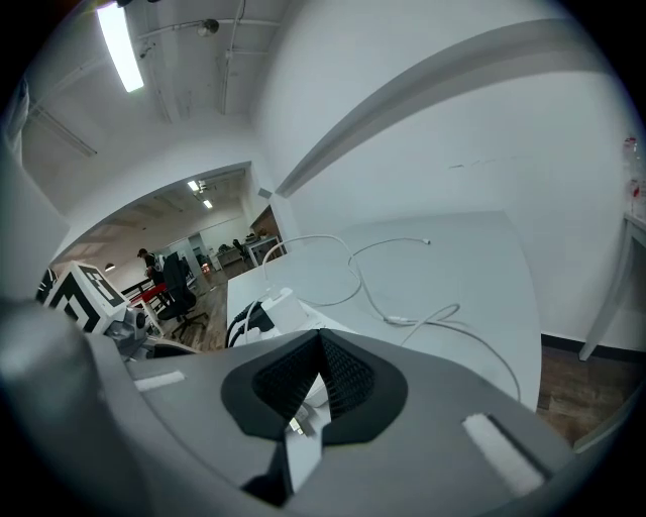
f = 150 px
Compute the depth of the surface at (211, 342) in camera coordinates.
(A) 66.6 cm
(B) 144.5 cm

(B)

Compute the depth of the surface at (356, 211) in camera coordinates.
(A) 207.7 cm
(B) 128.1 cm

(B)

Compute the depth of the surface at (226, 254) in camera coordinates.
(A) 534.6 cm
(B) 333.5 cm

(A)

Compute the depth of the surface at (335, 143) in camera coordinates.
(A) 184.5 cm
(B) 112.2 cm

(B)

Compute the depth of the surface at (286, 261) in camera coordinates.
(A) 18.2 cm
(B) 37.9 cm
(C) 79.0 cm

(C)

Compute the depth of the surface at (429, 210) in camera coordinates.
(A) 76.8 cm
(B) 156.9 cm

(A)

